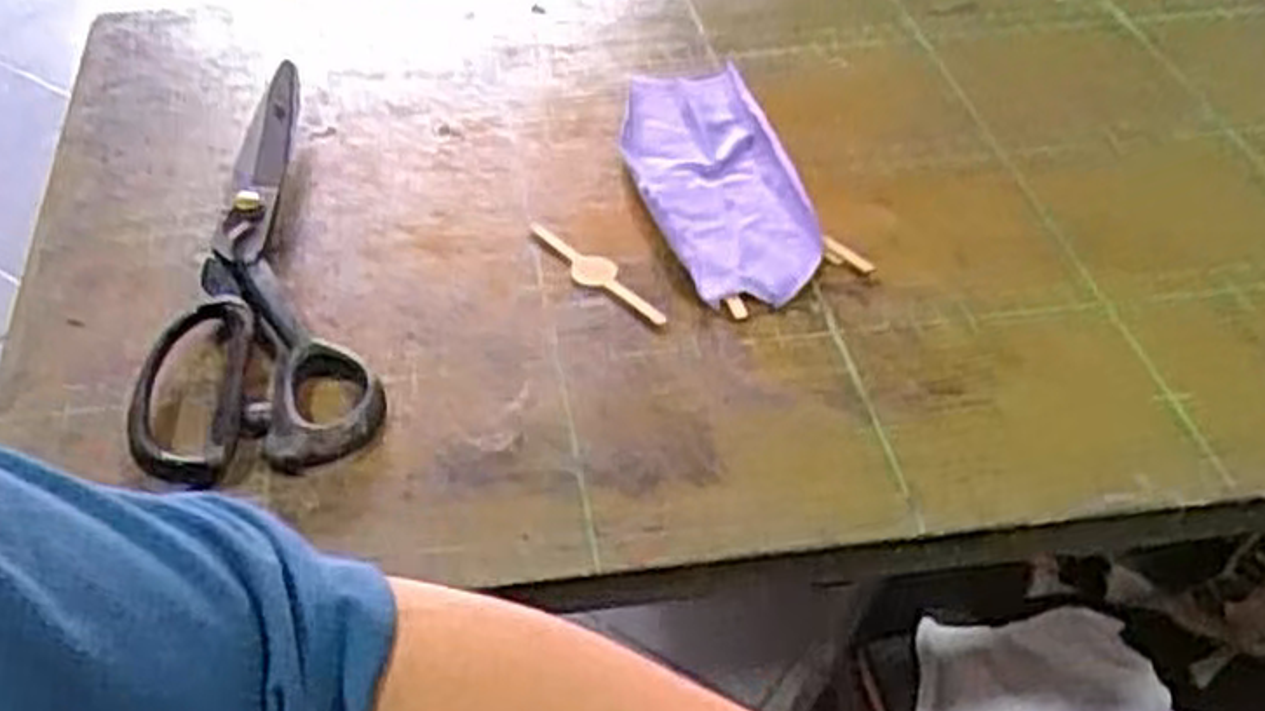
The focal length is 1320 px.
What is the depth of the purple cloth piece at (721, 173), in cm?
55.5
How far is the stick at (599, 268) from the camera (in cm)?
51.0
